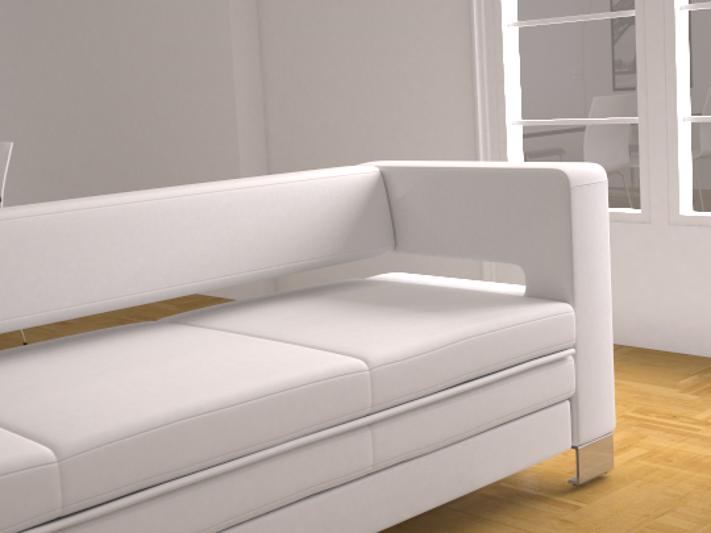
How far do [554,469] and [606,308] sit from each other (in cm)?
49

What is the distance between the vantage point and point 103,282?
2.73 m

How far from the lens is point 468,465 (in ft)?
9.06

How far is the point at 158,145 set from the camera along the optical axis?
21.2ft

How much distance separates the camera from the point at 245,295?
6.08m

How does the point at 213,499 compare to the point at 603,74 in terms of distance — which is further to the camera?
the point at 603,74

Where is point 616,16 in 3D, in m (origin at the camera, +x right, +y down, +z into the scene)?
(1.01, -0.97, 4.53)

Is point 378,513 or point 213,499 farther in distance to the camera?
point 378,513

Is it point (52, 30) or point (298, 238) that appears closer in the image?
point (298, 238)

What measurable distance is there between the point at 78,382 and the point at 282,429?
428 millimetres

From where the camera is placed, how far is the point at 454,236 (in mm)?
3257

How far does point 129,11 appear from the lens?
646 cm

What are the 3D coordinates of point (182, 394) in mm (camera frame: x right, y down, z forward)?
(-332, 245, 2239)

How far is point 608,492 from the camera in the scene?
3.09 meters

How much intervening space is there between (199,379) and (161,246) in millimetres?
605

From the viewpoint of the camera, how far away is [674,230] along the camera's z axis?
4444 mm

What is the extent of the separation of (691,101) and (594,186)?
5.01ft

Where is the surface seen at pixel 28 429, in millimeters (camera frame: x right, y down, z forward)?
(-584, 291, 2076)

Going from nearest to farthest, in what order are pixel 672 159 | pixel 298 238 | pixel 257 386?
pixel 257 386, pixel 298 238, pixel 672 159

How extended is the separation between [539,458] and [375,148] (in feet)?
9.09

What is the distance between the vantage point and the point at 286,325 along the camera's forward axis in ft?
9.26

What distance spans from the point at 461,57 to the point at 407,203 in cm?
186

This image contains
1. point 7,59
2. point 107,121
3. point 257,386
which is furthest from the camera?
point 7,59
